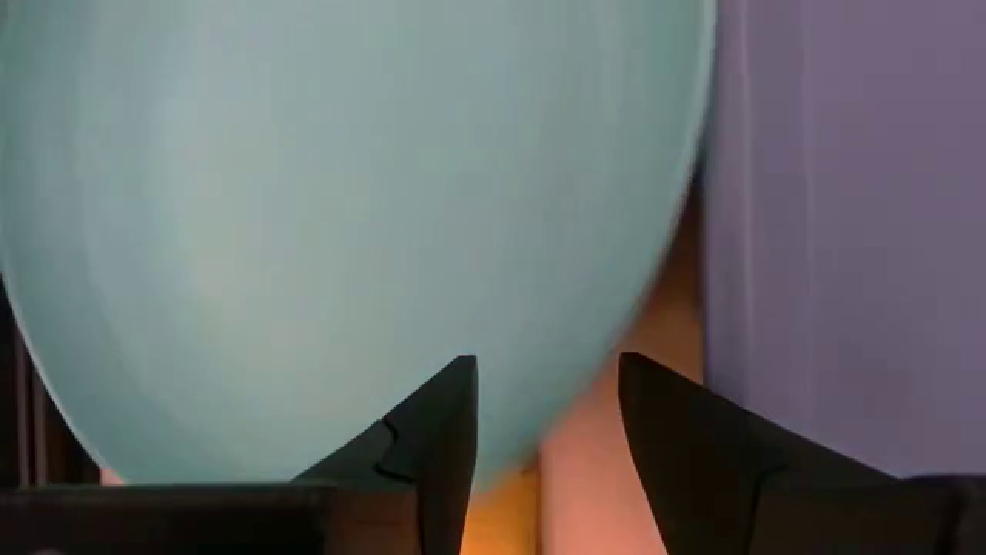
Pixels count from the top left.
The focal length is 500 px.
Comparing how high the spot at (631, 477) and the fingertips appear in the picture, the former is lower.
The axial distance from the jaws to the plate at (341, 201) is 5.3 cm.
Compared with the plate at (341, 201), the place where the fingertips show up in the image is lower.
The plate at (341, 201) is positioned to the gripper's left.
